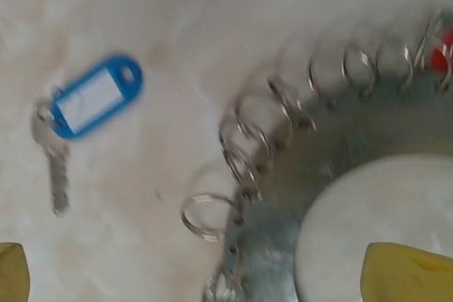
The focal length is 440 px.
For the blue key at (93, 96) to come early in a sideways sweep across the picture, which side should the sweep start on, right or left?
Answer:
left
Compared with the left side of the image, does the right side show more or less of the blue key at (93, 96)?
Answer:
less
